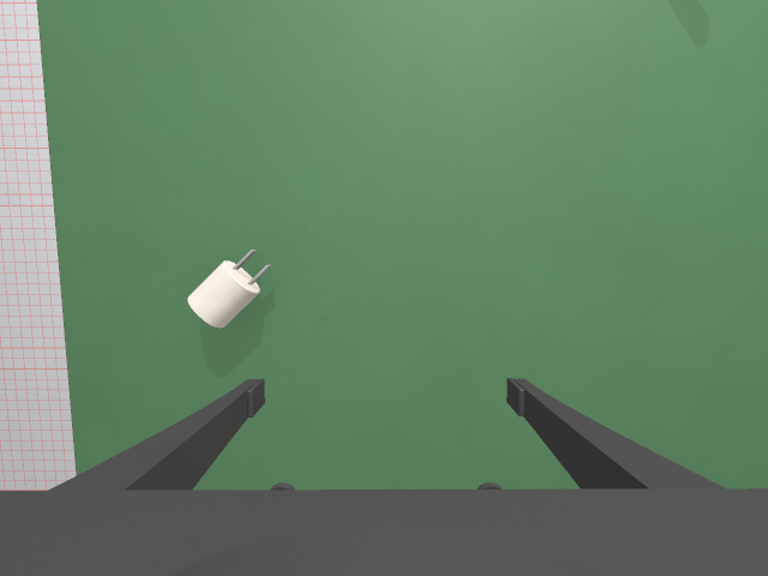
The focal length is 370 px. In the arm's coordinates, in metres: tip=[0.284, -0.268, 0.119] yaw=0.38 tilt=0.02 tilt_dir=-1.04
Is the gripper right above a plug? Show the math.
Plug: pixel (225, 293)
Where the gripper would land: (385, 339)
Error right in the picture ≈ -0.092 m
Error up in the picture ≈ 0.034 m
Picture right, in the arm's axes = (cos(yaw), sin(yaw)) = (cos(0.38), sin(0.38)) = (0.929, 0.371)
Picture up, in the arm's axes = (-sin(yaw), cos(yaw)) = (-0.371, 0.929)
Move = error right × picture right + error up × picture up = -0.092 × (0.929, 0.371) + 0.034 × (-0.371, 0.929) = (-0.098, -0.003) m
New position = tip + move = (0.284, -0.268) + (-0.098, -0.003) = (0.186, -0.271) m
Length of the move = √((-0.098)² + (-0.003)²) = 0.098 m
Lined up (within 0.02 m)? 0.098 ≥ 0.02, so no
